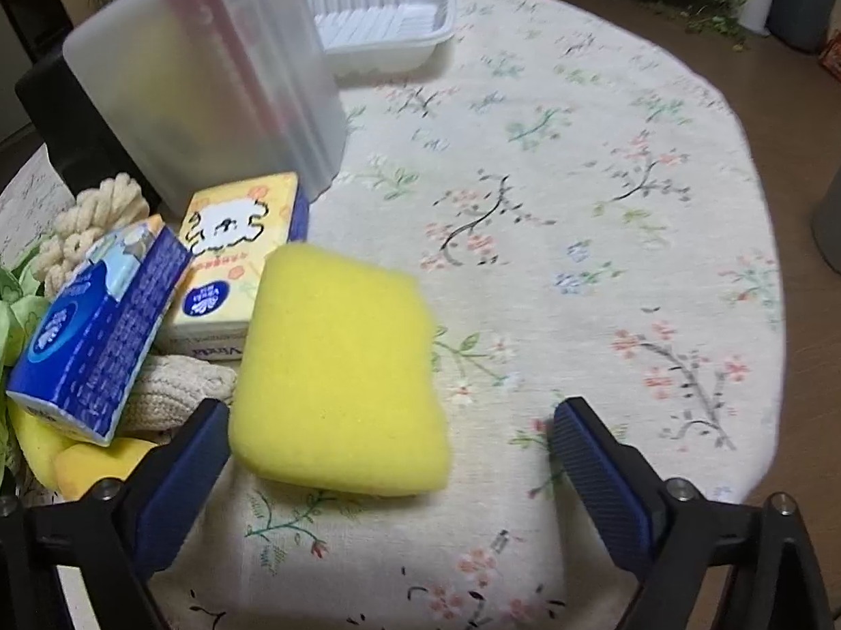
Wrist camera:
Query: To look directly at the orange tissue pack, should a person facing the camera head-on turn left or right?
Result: right
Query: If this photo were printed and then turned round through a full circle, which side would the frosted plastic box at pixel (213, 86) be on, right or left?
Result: left
